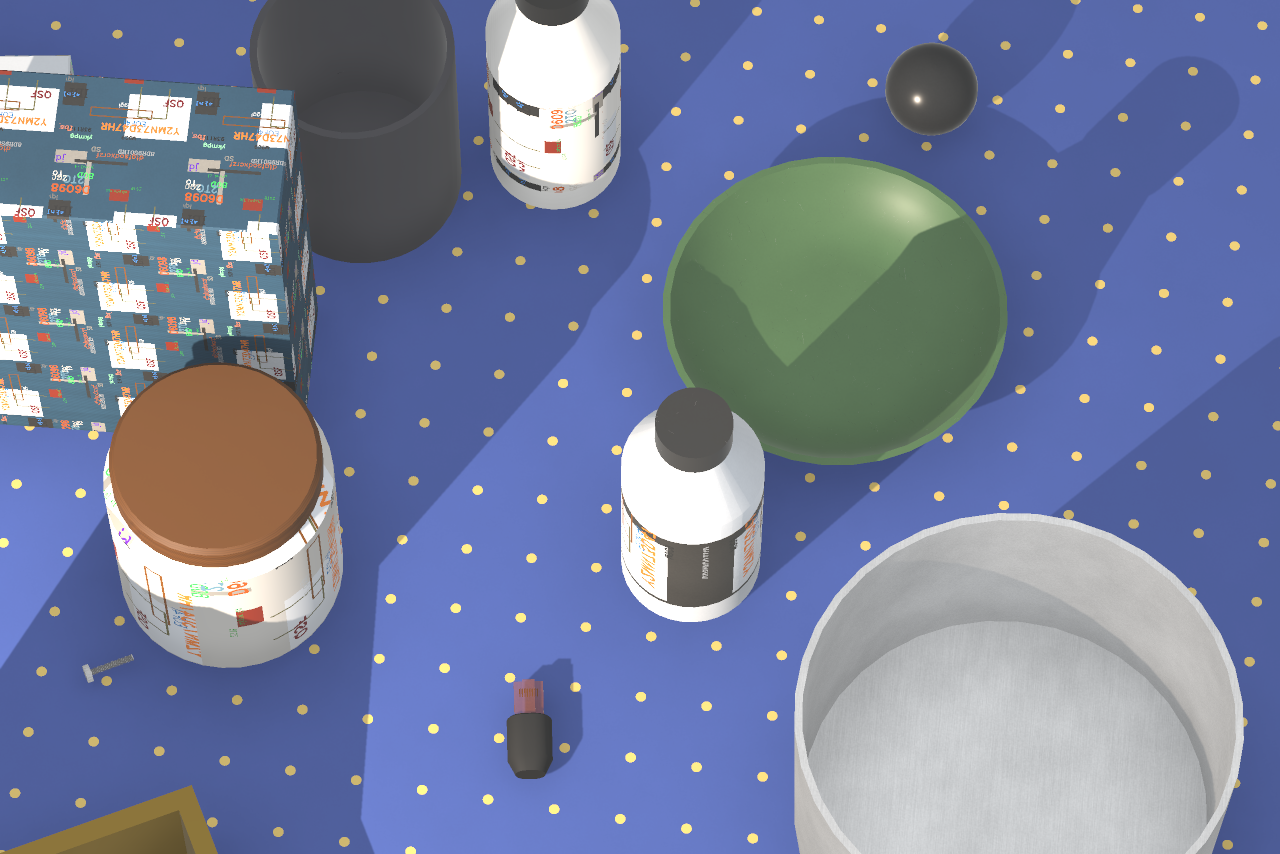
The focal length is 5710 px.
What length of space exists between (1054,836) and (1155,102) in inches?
13.12

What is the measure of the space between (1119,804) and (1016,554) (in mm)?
109

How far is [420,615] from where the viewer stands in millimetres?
2276

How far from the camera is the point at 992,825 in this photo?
223.4 centimetres

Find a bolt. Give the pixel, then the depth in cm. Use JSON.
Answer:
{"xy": [104, 667], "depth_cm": 226.1}

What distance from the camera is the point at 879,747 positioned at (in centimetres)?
224.8

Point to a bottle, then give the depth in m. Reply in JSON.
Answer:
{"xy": [691, 507], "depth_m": 2.190}

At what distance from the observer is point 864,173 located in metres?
2.34

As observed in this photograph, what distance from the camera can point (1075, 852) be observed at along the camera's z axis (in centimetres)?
222.9

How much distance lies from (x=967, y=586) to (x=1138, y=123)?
0.24 m

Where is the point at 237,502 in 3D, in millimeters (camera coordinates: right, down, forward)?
(-154, 29, 2178)

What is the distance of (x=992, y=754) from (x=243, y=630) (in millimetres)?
298

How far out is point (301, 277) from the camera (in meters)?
2.25

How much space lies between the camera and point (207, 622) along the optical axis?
2220 mm

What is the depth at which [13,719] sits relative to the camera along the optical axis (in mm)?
2256

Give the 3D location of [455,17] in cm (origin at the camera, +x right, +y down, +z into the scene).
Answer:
(-7.7, -17.2, 239.4)

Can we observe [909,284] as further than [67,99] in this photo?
Yes
